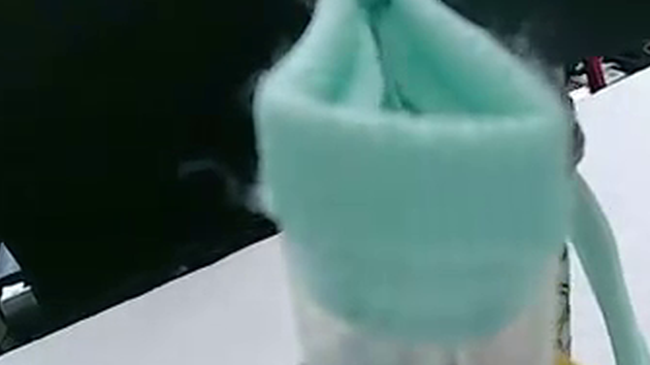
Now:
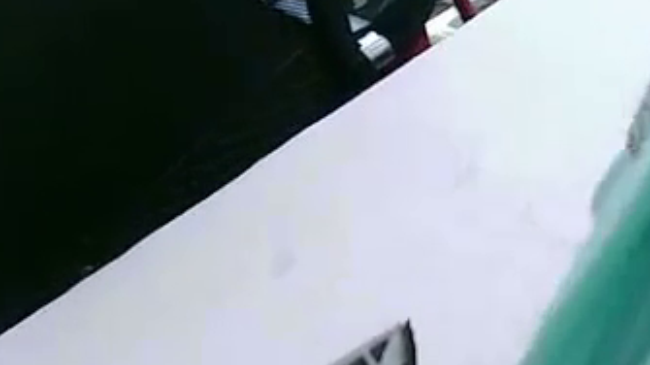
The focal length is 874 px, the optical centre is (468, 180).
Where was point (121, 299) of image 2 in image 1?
[202, 308]
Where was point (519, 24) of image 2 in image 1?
out of view
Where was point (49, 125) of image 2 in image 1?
[171, 123]
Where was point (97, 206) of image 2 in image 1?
[201, 214]
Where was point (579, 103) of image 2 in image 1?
out of view
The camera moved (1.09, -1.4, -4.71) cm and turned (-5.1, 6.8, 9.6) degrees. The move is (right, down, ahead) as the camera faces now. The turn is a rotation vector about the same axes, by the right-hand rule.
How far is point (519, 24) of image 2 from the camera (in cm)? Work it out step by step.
Same point in image 1: out of view, so can't triangulate
Estimated depth ≈ 62.7 cm
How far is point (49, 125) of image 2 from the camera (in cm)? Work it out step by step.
Same point in image 1: (171, 123)
Lens distortion: small
With the camera's turn undone = (171, 123) rotated by (5.1, -6.8, -9.6) degrees = (35, 102)
Disparity in y = 102 - 125 = -23 px
Pixels from centre = 102 - 180 = -78 px
Depth = (focal length · move down - pixels from centre · move ahead) / disparity = (874 · (-1.4) - (-78) · (-4.71)) / (-23) = (-1223.6 - 367.38) / (-23) = -1590.98 / (-23) = 69.2 cm
